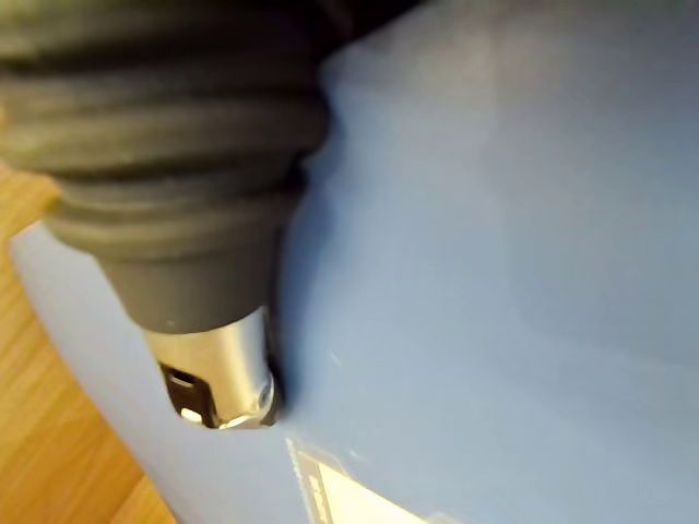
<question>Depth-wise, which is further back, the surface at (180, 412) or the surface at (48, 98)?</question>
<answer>The surface at (180, 412), by depth.</answer>
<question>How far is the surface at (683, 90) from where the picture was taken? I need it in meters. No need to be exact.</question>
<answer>That's 0.08 m.</answer>
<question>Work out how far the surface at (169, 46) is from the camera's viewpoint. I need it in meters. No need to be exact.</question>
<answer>Around 0.09 m.</answer>
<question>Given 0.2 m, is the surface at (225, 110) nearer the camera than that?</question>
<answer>Yes.</answer>
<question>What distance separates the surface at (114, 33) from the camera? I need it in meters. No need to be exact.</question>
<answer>Somewhere near 0.09 m.</answer>
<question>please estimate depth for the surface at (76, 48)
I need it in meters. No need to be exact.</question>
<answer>Depth: 0.09 m.</answer>
